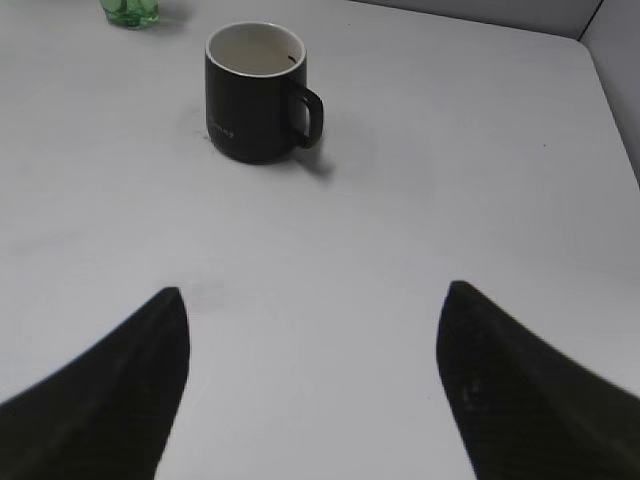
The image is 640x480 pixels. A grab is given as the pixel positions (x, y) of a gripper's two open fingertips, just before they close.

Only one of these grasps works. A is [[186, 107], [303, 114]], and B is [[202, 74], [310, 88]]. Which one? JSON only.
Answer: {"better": "B", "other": "finger_hits_object"}

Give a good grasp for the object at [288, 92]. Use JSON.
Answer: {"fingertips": [[200, 79], [310, 85]]}

